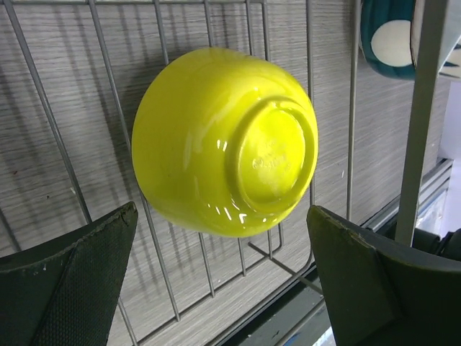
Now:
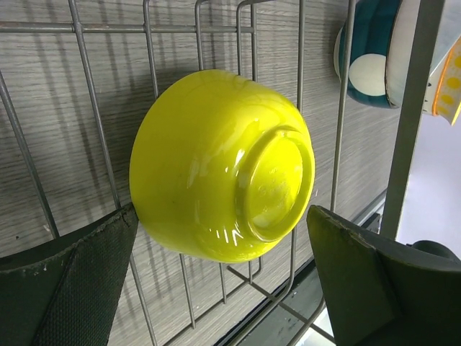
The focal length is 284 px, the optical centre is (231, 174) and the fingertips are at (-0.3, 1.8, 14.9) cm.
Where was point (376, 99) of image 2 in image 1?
[402, 69]
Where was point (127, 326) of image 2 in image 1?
[150, 291]
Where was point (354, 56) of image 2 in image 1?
[376, 25]
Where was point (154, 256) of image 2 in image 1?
[173, 226]
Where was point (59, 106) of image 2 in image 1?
[80, 77]
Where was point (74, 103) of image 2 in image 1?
[93, 75]
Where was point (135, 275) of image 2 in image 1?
[156, 243]
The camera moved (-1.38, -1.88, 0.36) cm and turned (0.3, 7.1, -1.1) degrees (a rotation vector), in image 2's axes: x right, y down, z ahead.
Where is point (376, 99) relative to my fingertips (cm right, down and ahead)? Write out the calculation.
Match in image 1: (402, 69)
Lens distortion: small
Corrected for the turn = (402, 69) rotated by (-0.3, -7.1, 1.1) degrees = (359, 80)
Parallax in y = 80 - 99 = -19 px
Pixels from centre = 80 - 174 = -94 px
Depth = (focal length × move down - pixels from centre × move ahead) / parallax = (284 × (-1.88) - (-94) × 0.36) / (-19) = (-533.92 - (-33.84)) / (-19) = -500.08 / (-19) = 26.3 cm
Right of the camera ≈ 13.6 cm
Down from the camera ≈ -7.1 cm
From the fingertips = (right, down, depth) - fingertips = (13.6, -7.1, 26.3) - (-0.3, 1.8, 14.9) = (13.9, -8.9, 11.4) cm
Between the fingers? no
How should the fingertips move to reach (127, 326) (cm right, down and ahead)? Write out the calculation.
Match in image 1: (150, 291)
Lens distortion: small
Corrected for the turn = (150, 291) rotated by (-0.3, -7.1, 1.1) degrees = (108, 296)
Parallax in y = 296 - 326 = -30 px
Pixels from centre = 296 - 174 = 122 px
Depth = (focal length × move down - pixels from centre × move ahead) / parallax = (284 × (-1.88) - 122 × 0.36) / (-30) = (-533.92 - 43.92) / (-30) = -577.84 / (-30) = 19.3 cm
Right of the camera ≈ -7.2 cm
Down from the camera ≈ 10.5 cm
From the fingertips = (right, down, depth) - fingertips = (-7.2, 10.5, 19.3) - (-0.3, 1.8, 14.9) = (-6.9, 8.7, 4.4) cm
Between the fingers? no
